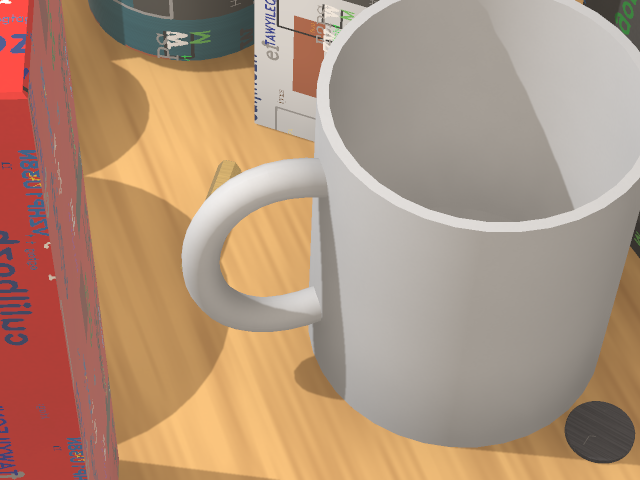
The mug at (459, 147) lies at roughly 49.5 centimetres from the camera.
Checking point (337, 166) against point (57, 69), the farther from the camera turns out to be point (337, 166).
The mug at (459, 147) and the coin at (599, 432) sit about 9.2 centimetres from each other.
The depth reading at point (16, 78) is 26.7 centimetres.
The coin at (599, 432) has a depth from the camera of 47.1 centimetres.
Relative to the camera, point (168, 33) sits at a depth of 54.0 centimetres.
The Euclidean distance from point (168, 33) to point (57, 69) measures 22.6 centimetres.
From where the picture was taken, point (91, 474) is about 36.9 centimetres away.
